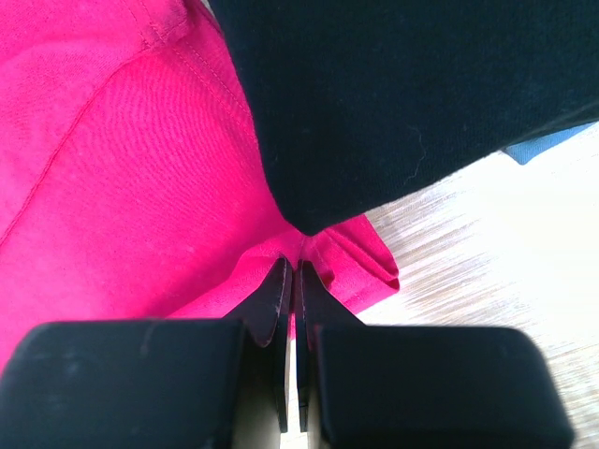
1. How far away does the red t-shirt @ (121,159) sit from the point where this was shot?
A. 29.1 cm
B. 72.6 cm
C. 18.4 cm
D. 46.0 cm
C
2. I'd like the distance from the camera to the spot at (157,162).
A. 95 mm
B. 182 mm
B
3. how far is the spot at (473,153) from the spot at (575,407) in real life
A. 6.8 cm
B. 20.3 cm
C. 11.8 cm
B
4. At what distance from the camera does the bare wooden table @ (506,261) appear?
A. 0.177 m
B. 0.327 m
A
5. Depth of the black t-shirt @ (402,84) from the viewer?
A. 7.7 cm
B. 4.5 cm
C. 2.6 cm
A
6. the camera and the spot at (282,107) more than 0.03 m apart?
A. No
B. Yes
B
